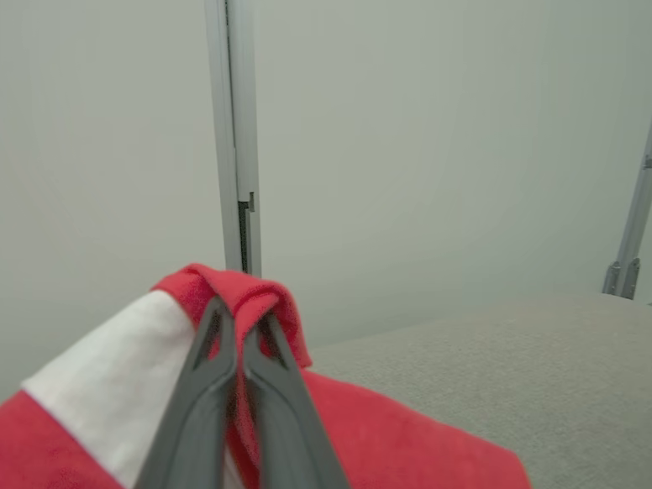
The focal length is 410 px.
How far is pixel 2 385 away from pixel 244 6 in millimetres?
729

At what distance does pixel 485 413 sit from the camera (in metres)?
0.371

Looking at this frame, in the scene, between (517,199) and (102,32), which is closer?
(102,32)

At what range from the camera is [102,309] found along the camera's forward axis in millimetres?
638

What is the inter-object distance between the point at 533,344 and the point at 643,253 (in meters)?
0.873

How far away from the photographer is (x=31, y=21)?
0.504m

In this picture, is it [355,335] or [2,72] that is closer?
[2,72]

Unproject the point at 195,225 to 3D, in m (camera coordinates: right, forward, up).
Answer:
(-0.220, 0.678, 0.033)

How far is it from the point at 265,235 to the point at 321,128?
206 mm

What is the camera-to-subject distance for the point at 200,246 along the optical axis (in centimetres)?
69.2

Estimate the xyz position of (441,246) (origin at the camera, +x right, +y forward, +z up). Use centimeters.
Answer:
(23.2, 90.9, -0.7)

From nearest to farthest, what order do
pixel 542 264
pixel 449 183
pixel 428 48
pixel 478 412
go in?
1. pixel 478 412
2. pixel 428 48
3. pixel 449 183
4. pixel 542 264

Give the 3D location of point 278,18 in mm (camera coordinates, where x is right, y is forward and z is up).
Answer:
(-74, 650, 345)

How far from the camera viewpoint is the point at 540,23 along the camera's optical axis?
0.854 m

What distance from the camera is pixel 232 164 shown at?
68.2cm

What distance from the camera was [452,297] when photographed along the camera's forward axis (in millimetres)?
967

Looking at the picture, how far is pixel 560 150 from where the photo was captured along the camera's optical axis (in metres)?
0.968

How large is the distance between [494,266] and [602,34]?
1.632 ft

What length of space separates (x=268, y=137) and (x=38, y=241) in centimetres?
40.5

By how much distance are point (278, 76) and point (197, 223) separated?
0.890ft

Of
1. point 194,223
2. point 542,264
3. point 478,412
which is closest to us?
point 478,412

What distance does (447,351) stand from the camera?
1.583ft

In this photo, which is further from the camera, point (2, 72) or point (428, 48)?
point (428, 48)
